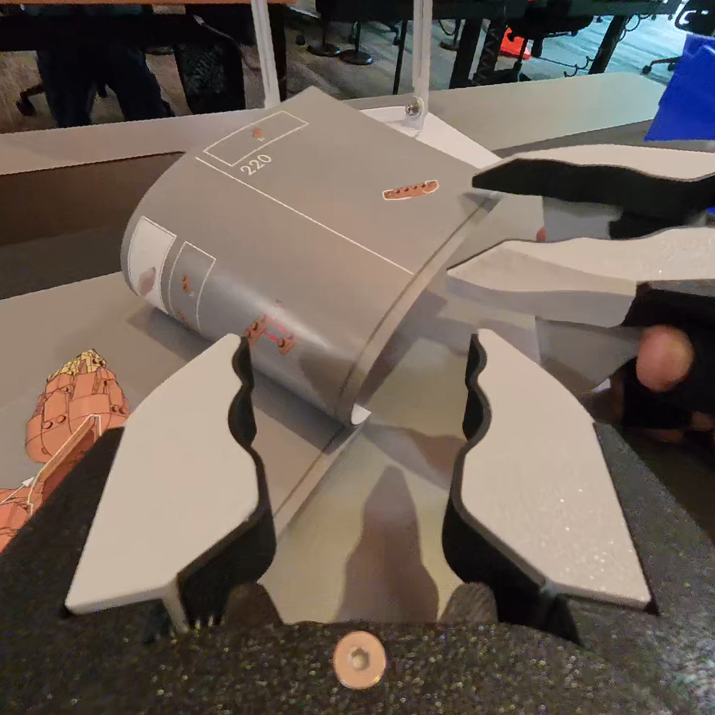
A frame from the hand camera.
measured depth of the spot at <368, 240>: 0.2 m
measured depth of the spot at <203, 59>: 1.9 m
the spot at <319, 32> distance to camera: 3.5 m
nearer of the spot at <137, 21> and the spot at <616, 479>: the spot at <616, 479>
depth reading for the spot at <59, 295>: 0.2 m
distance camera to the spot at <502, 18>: 1.8 m
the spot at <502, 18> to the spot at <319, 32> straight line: 2.3 m
